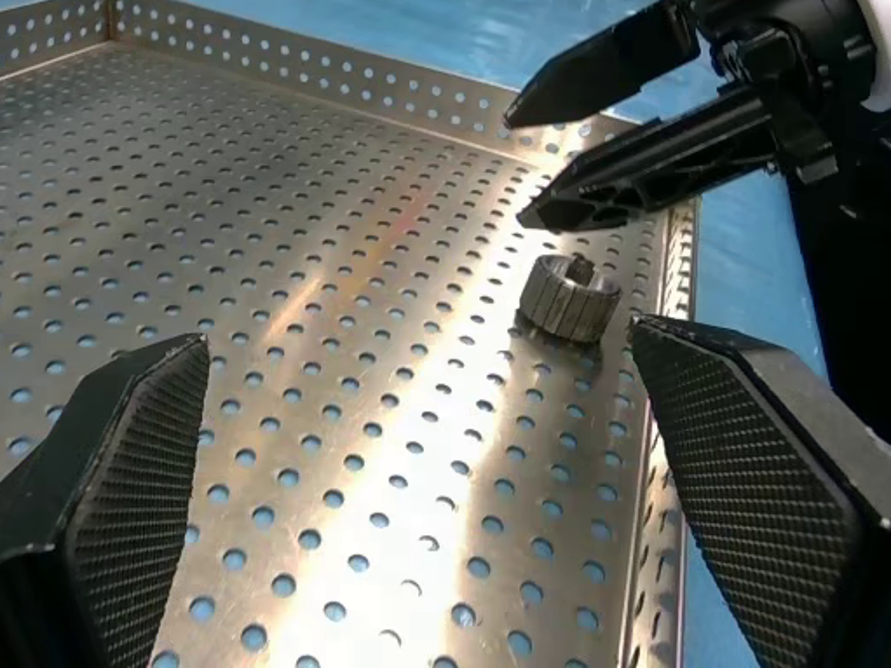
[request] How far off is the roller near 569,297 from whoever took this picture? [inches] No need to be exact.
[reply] ~10 inches
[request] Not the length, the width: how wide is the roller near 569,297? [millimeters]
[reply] ~33 millimeters
